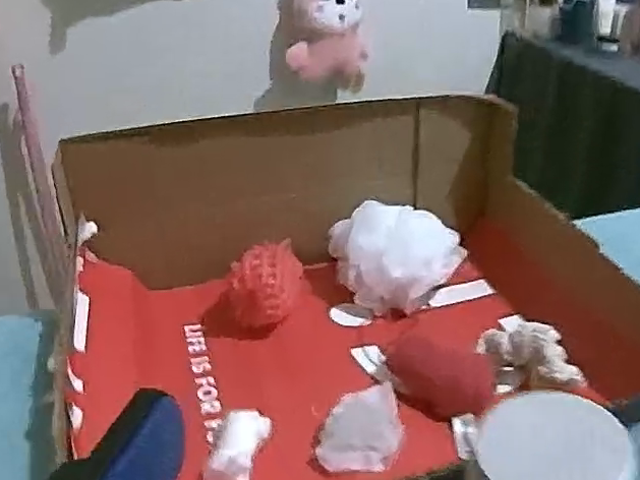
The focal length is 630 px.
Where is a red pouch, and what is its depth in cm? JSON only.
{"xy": [443, 376], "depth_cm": 37.6}
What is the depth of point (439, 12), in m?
1.334
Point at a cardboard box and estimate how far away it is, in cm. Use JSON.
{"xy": [605, 280], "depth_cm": 42.0}
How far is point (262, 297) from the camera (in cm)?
41.5
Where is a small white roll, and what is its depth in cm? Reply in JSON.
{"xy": [234, 453], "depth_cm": 31.3}
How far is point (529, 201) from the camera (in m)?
0.500
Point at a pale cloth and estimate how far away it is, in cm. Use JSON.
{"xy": [361, 442], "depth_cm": 33.7}
